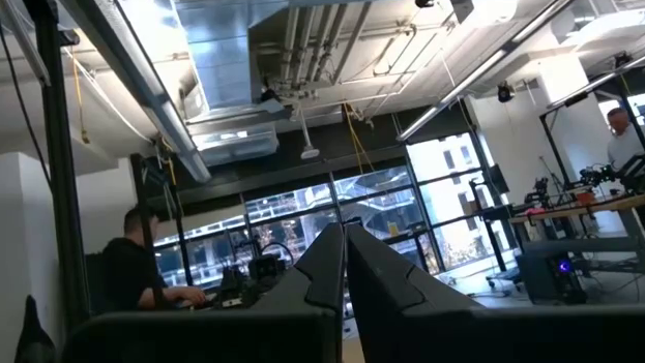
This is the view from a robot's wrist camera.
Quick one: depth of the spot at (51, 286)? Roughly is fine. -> 3.2 meters
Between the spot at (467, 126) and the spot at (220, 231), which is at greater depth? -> The spot at (467, 126)
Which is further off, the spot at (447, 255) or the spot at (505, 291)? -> The spot at (447, 255)
